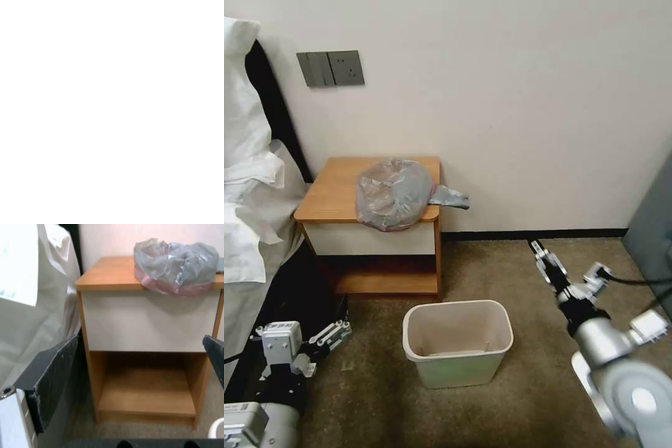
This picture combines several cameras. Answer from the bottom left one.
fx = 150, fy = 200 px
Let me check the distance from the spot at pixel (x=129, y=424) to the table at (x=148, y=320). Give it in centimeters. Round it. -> approx. 35 cm
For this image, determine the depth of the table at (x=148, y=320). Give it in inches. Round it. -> approx. 16 in
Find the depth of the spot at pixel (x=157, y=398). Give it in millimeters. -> approx. 587 mm
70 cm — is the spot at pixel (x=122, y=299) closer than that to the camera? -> yes
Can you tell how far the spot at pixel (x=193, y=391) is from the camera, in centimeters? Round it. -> approx. 55 cm
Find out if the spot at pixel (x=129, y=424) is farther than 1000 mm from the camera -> no
